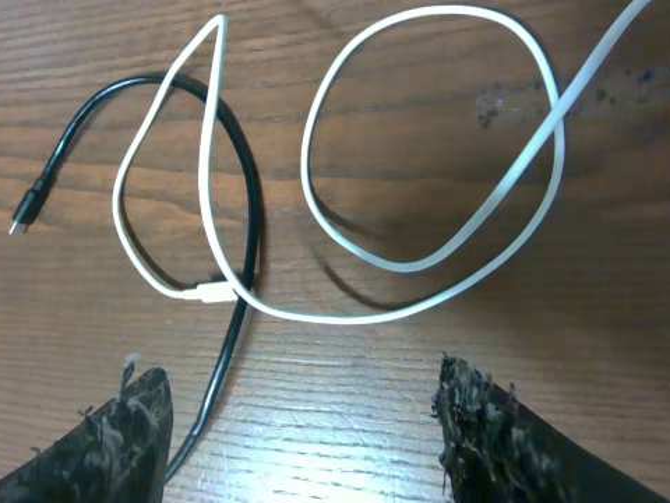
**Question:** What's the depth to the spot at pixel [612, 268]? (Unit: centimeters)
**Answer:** 16.5 cm.

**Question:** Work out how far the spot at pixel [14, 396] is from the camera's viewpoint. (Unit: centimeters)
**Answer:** 21.3 cm.

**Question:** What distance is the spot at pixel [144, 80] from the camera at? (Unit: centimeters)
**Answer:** 21.4 cm.

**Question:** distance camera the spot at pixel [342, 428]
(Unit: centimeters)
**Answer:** 17.8 cm.

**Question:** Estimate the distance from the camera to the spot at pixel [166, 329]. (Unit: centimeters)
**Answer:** 19.9 cm.

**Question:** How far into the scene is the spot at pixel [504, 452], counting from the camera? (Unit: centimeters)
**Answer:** 7.5 cm.

